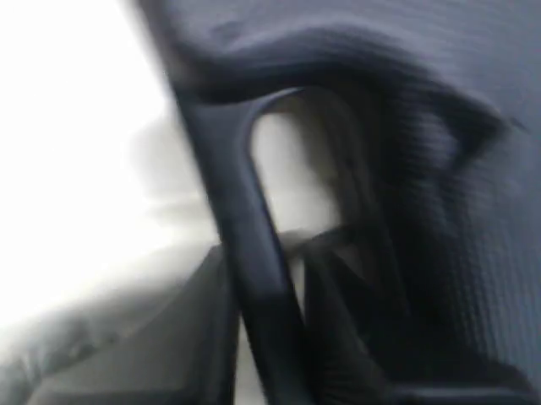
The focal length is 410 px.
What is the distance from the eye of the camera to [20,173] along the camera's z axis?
0.12m

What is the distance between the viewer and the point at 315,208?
0.444ft

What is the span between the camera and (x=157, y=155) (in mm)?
127

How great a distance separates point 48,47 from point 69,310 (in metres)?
0.08

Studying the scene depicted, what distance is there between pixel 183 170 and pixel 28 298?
5.9 cm

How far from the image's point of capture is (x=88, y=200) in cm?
12.6

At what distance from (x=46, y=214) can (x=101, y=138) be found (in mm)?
28

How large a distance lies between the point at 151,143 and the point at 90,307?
54 mm

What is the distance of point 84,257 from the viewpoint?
0.13 m

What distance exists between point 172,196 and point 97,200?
2.2 cm

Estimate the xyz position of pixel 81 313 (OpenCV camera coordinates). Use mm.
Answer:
(-57, 39, 128)

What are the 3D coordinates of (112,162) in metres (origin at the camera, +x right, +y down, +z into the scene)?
(-0.047, -0.006, 0.126)

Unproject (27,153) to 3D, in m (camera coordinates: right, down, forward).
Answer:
(-0.070, -0.009, 0.123)

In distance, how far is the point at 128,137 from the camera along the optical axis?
0.13 metres

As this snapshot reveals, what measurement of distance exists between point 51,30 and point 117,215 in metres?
0.06

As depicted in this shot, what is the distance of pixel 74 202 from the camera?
0.12 meters

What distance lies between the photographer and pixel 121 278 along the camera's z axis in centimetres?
12.8

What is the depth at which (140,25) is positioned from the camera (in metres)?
0.12
